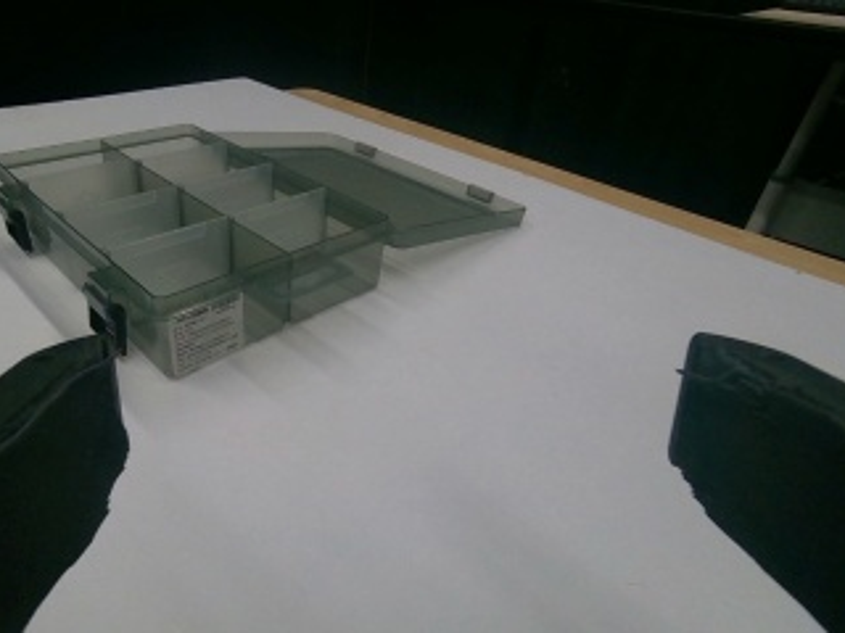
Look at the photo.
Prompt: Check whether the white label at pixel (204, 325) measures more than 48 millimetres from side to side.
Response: no

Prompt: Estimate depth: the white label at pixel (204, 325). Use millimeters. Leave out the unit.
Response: 234

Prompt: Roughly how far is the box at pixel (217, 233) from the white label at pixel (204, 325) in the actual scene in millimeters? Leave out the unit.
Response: 62

